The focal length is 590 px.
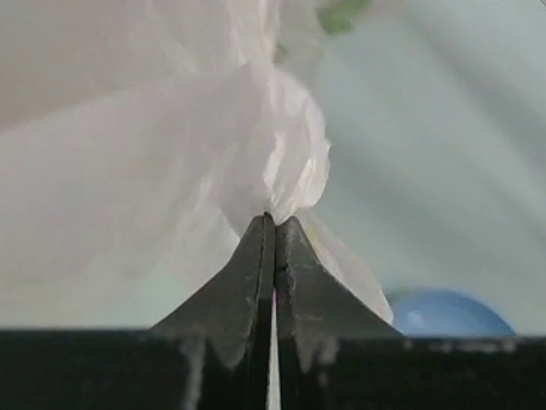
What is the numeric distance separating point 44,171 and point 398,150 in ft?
1.058

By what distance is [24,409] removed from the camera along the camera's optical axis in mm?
33

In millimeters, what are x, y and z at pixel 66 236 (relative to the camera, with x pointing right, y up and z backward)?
(-126, -18, -360)

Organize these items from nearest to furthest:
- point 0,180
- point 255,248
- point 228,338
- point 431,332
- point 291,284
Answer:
point 228,338 → point 291,284 → point 255,248 → point 0,180 → point 431,332

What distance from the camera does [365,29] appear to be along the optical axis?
57.8 cm

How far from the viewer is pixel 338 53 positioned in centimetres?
55.6

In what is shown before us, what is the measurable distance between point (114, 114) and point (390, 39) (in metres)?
0.328

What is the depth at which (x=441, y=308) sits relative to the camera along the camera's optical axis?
50.6 centimetres

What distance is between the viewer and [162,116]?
0.380 m

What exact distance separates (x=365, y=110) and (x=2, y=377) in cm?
53.4

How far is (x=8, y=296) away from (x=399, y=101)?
0.390 metres

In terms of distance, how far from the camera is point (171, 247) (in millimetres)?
384

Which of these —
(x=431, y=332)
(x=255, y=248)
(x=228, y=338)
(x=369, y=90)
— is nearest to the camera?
(x=228, y=338)

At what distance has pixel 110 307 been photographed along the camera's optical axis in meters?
0.368

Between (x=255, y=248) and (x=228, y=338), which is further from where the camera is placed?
(x=255, y=248)

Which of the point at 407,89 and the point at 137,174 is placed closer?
the point at 137,174

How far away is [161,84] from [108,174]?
0.068 metres

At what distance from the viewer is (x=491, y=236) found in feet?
1.865

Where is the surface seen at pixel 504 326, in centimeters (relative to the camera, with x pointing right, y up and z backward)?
(19.9, -10.3, -51.3)

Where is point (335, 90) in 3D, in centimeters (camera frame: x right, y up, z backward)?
(5.7, 10.9, -54.1)

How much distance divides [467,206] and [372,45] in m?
0.184

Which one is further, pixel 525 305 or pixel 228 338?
pixel 525 305

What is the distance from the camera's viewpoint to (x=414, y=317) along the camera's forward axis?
494 millimetres
